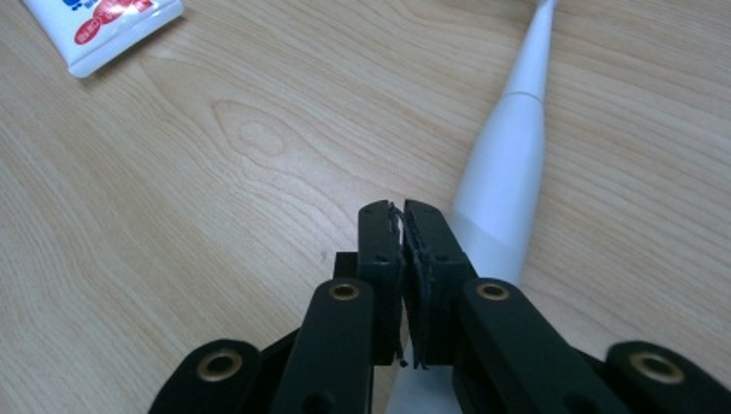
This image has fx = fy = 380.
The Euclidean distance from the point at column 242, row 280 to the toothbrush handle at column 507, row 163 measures 99 millimeters.
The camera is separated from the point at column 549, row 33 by 160 millimeters.
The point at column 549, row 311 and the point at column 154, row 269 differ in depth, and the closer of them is the point at column 549, row 311.
